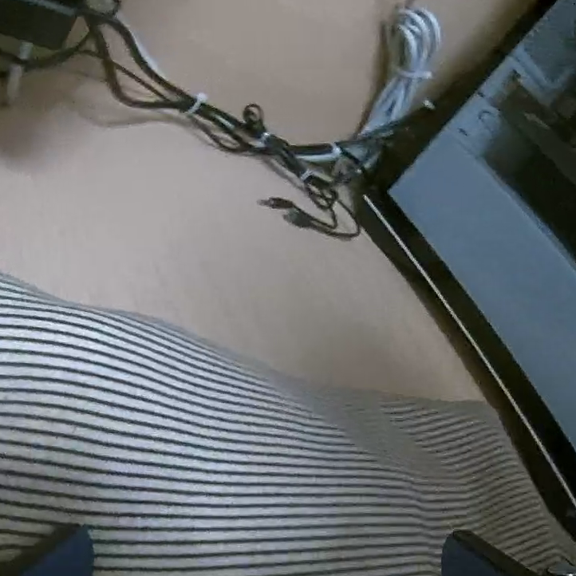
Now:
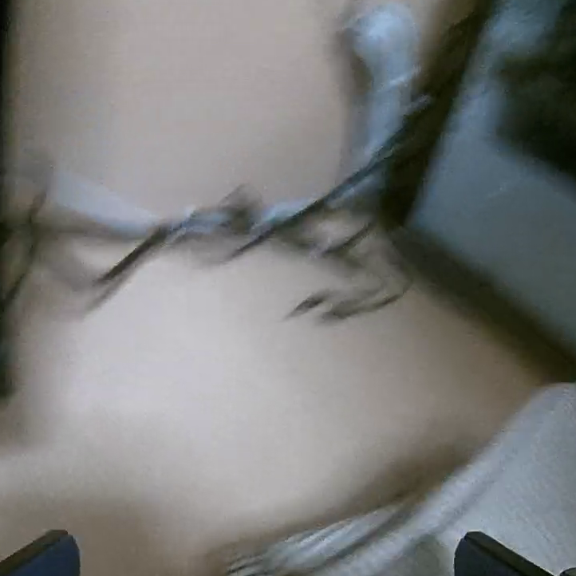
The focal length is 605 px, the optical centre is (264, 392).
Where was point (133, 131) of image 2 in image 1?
[194, 18]
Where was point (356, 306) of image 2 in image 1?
[317, 224]
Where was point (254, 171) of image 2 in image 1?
[269, 99]
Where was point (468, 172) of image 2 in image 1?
[448, 162]
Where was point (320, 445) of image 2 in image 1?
[242, 276]
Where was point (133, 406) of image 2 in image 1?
[108, 184]
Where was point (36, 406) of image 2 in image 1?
[34, 150]
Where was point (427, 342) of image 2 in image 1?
[362, 274]
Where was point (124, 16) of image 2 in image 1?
out of view
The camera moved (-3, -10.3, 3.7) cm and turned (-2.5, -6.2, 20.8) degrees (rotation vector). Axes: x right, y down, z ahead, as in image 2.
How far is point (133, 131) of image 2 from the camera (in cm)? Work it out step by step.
Match in image 1: (194, 18)
Lens distortion: too large to triangulate
Depth ≈ 34.8 cm
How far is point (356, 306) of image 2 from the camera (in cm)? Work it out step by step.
Match in image 1: (317, 224)
Lens distortion: small
Corrected for the turn = (317, 224) rotated by (2.5, 6.2, -20.8) degrees = (314, 174)
Disparity in y = 174 - 306 = -132 px
Pixels from centre = 174 - 392 = -218 px
Depth = (focal length · move down - pixels from centre · move ahead) / disparity = (605 · (-10.3) - (-218) · 3.7) / (-132) = (-6231.5 - (-806.6)) / (-132) = -5424.9 / (-132) = 41.1 cm
